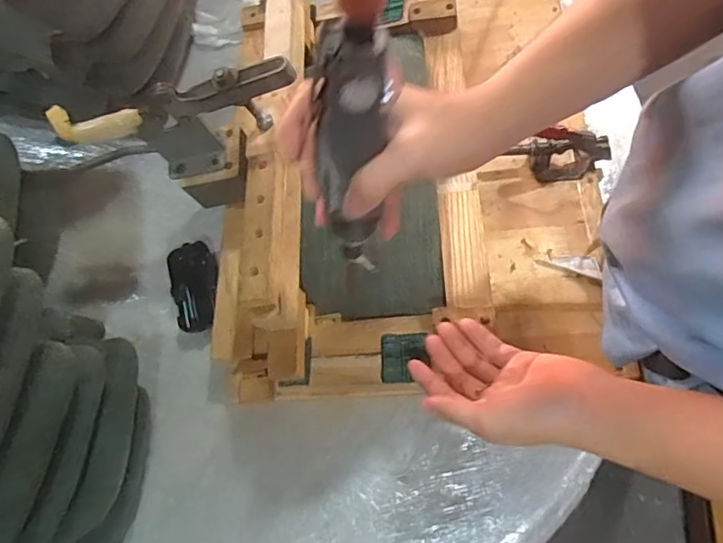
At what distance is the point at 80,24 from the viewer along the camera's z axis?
613 millimetres

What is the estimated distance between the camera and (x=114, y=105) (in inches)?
28.54

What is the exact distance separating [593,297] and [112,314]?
0.565 metres

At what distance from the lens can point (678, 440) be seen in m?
0.350

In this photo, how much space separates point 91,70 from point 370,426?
54.0 cm

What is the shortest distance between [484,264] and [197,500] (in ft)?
1.279

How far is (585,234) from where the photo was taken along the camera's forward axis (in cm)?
59.6

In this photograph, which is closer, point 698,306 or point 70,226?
point 698,306

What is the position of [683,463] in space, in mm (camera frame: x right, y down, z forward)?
(203, 121, 345)

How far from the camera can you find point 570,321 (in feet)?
1.847

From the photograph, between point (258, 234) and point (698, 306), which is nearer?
point (698, 306)

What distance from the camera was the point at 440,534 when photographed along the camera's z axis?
20.93 inches

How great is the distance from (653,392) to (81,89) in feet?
2.305

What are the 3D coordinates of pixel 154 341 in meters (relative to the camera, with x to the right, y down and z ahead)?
(-0.250, 0.084, 0.659)

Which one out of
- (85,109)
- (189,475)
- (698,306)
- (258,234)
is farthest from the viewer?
(85,109)

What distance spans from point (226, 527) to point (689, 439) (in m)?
0.435

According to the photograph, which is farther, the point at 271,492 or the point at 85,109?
the point at 85,109

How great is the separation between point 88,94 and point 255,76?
32.4 centimetres

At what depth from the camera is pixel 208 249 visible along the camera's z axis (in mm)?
678

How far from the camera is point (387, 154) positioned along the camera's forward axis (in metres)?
0.344

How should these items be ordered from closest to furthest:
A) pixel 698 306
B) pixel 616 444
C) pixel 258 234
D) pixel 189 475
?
pixel 698 306, pixel 616 444, pixel 258 234, pixel 189 475

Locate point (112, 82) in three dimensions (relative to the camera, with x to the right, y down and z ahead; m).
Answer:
(-0.317, -0.240, 0.696)

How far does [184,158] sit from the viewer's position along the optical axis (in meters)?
0.598
